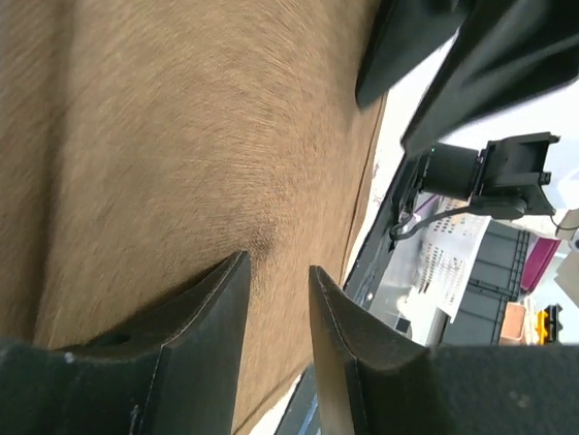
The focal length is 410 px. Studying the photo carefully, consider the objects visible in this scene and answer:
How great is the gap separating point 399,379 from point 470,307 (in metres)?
2.630

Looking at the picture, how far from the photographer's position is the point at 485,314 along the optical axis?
2352mm

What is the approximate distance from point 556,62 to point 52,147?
0.651 feet

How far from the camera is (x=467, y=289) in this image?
8.058 feet

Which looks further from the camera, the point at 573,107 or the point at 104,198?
the point at 573,107

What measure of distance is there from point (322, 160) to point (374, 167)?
0.113m

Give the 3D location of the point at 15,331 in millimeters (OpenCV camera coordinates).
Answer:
(-54, 22, 78)

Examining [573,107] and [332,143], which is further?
[573,107]

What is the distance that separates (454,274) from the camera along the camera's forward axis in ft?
2.671

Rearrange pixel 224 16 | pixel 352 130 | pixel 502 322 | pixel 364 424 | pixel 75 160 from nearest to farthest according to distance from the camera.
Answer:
pixel 364 424 < pixel 75 160 < pixel 224 16 < pixel 352 130 < pixel 502 322

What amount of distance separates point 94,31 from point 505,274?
279.1 centimetres

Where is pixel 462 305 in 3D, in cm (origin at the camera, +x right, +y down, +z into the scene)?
(103.6, 52.4, 240.1)

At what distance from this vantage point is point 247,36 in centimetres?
12.0

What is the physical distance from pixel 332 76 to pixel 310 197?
0.058 meters

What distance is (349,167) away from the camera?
24.8 cm

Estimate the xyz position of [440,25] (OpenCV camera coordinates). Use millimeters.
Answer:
(78, -99, 208)

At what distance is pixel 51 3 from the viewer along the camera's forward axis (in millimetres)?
68

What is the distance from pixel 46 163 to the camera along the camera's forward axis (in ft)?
0.245

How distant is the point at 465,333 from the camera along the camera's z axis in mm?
2303

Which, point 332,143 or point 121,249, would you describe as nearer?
point 121,249

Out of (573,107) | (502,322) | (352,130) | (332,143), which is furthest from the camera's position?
(502,322)

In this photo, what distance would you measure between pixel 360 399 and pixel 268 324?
154 mm

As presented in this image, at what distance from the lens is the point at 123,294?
4.06 inches
